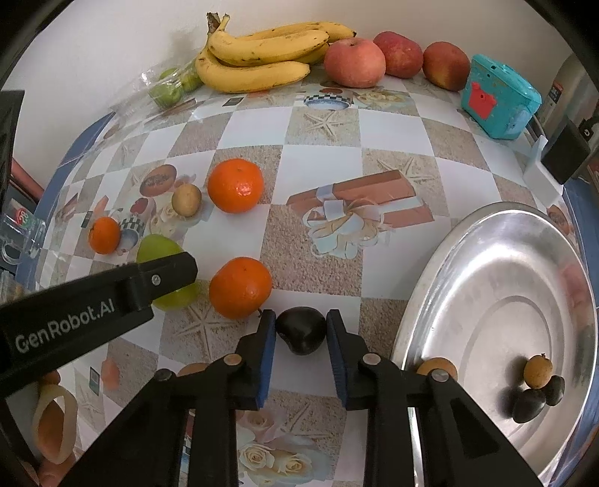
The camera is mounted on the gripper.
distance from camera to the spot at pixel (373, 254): 0.140 meters
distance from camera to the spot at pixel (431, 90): 0.204 meters
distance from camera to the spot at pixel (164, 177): 0.194 meters
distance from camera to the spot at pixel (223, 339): 0.134 meters
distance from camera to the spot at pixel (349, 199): 0.156 meters
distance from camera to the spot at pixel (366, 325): 0.126 meters
